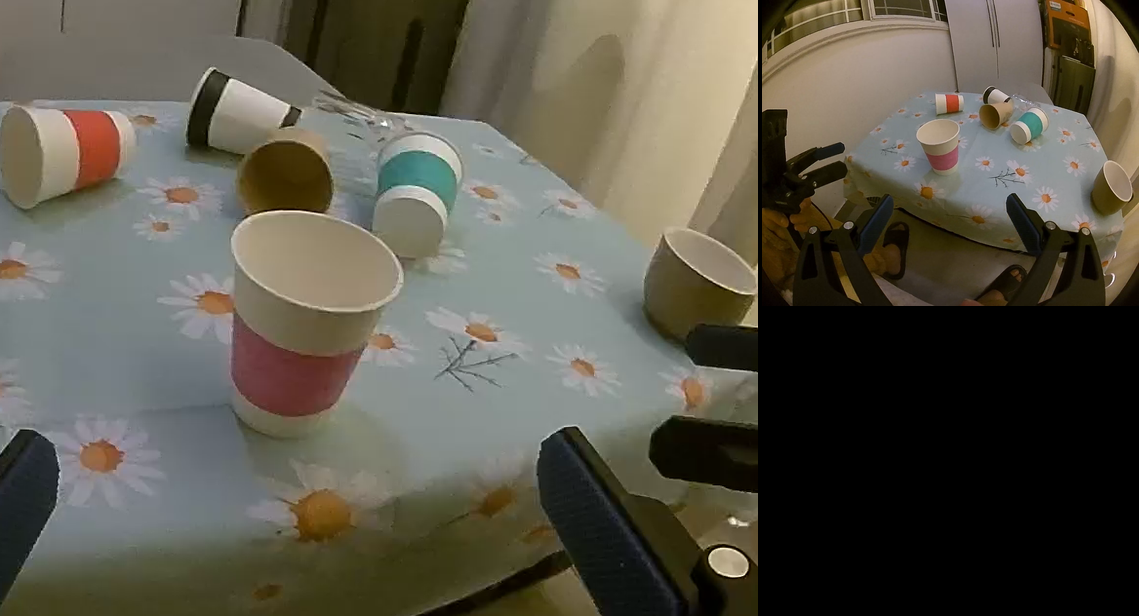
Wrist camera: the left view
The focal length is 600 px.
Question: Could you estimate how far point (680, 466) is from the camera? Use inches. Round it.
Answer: 6in

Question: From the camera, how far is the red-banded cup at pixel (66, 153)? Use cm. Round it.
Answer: 36cm

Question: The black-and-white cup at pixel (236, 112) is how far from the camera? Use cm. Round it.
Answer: 49cm

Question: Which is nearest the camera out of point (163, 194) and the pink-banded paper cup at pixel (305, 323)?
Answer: the pink-banded paper cup at pixel (305, 323)

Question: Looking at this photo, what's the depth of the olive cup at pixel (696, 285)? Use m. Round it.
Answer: 0.42m

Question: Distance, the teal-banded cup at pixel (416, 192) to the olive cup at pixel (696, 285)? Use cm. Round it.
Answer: 23cm

